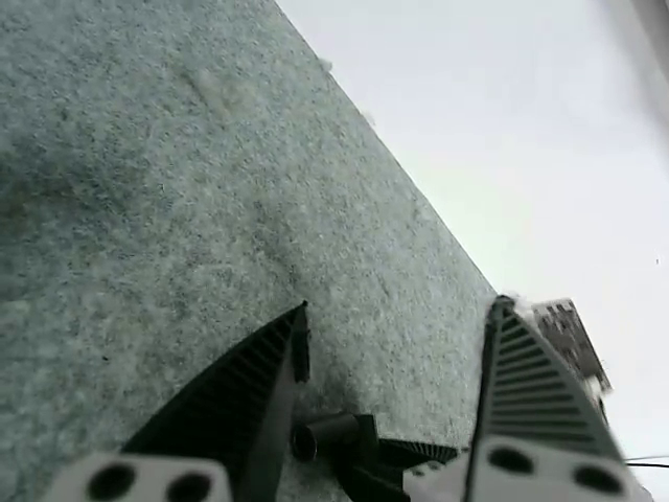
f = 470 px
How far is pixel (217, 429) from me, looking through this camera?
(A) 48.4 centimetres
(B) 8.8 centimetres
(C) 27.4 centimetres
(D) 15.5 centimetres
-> B
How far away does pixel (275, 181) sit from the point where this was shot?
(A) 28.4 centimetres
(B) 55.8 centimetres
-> A
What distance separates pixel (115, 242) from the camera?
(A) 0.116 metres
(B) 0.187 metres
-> B
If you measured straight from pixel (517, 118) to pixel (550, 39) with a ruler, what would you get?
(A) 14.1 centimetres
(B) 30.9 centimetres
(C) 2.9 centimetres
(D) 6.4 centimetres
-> D
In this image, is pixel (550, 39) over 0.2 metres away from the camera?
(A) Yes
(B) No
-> A
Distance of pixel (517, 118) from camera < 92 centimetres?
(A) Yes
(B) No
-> A
